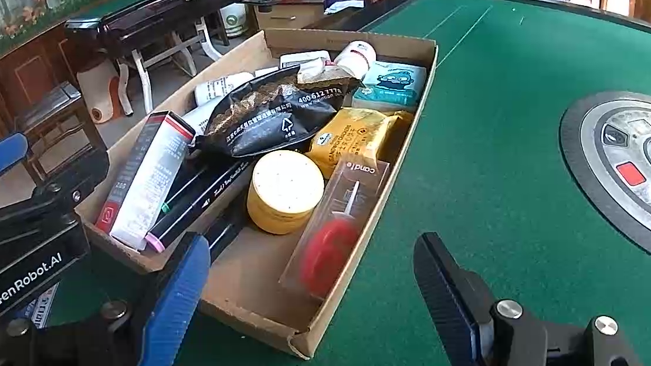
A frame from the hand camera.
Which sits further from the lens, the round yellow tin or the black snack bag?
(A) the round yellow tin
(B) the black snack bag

B

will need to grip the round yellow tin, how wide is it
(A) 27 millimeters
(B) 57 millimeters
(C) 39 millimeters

C

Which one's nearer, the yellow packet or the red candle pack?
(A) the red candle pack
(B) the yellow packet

A

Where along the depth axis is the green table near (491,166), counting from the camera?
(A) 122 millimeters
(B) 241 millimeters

B

